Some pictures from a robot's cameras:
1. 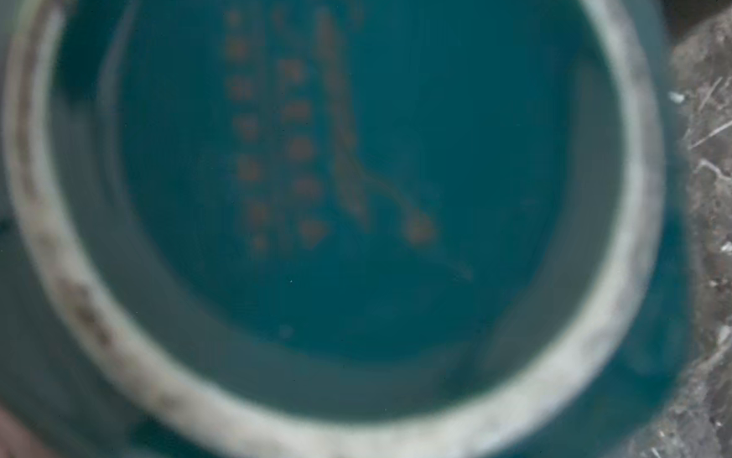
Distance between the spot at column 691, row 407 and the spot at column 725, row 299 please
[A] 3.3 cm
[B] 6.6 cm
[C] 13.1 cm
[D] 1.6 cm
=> [A]
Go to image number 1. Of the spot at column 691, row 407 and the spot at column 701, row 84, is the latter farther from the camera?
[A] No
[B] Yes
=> [B]
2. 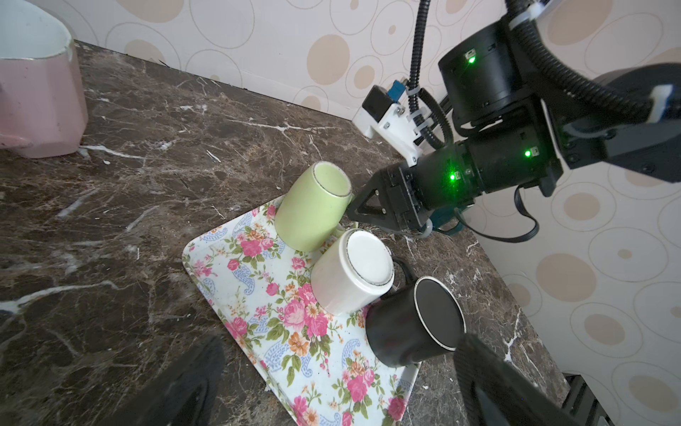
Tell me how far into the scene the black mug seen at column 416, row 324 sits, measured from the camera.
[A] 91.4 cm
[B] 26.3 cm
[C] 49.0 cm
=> [B]
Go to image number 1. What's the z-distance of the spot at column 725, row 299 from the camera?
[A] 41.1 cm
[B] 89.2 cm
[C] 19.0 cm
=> [C]
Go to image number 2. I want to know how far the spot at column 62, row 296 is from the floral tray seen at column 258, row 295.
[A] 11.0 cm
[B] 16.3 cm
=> [B]
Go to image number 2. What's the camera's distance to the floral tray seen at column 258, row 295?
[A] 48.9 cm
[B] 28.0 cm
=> [B]
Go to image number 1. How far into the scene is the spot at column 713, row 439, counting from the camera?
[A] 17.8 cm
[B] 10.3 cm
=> [A]
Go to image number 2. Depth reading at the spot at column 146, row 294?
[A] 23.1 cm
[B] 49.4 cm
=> [A]
